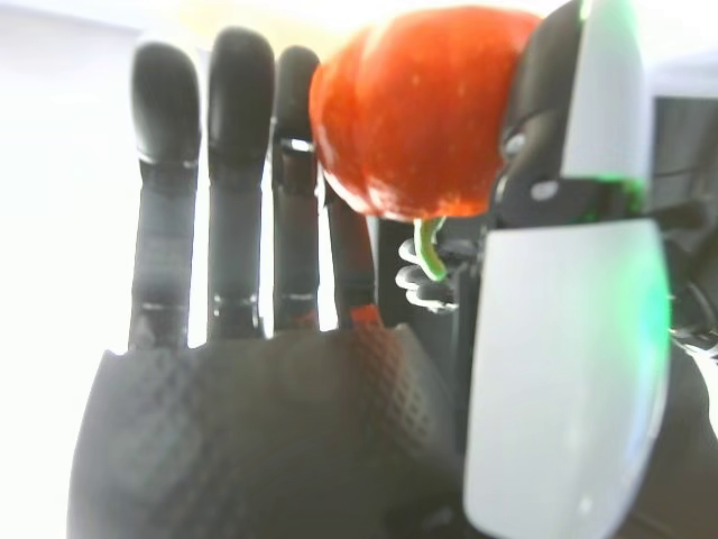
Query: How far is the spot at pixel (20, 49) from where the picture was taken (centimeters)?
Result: 16.5 cm.
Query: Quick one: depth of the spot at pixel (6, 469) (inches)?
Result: 9.3 in.
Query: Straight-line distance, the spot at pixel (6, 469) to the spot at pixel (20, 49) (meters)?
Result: 0.273 m.
